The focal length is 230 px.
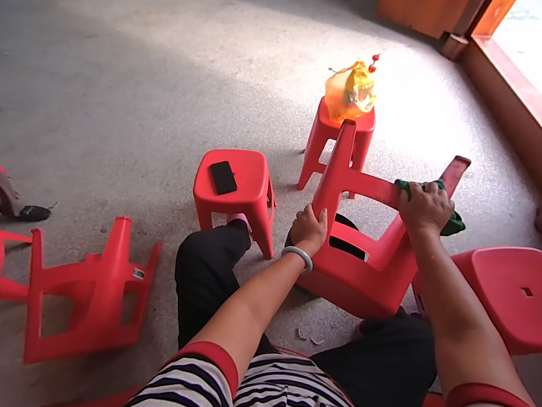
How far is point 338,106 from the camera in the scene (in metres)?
1.069

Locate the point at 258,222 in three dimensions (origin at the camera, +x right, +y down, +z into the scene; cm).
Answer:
(-5.2, 8.1, 97.7)

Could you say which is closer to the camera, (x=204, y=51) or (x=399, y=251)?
(x=399, y=251)

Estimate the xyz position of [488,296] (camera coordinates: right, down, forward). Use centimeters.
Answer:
(64.6, 27.7, 67.5)

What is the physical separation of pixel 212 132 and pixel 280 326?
1376 millimetres

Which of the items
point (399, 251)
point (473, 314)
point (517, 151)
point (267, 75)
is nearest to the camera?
point (473, 314)

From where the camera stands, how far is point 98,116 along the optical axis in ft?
5.744

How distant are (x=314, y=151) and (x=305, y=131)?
0.568 metres

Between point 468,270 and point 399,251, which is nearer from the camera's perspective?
point 399,251

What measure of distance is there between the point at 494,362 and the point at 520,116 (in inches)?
84.77

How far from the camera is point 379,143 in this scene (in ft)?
5.530

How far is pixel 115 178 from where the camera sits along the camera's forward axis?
1.487 m

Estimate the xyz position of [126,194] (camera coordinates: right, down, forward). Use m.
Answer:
(-0.908, -0.057, 1.425)

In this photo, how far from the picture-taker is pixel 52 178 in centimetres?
141.8

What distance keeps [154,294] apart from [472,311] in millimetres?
1196

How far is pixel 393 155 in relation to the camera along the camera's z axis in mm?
1609

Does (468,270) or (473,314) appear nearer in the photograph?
(473,314)

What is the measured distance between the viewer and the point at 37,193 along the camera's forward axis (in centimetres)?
136.7

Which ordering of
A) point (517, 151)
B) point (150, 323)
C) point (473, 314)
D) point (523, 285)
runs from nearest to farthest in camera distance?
point (473, 314), point (523, 285), point (150, 323), point (517, 151)

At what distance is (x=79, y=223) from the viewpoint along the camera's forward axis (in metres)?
1.352

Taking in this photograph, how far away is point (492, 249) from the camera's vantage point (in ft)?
2.411

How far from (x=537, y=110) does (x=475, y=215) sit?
3.705 feet

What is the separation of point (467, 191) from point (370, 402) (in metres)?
1.510
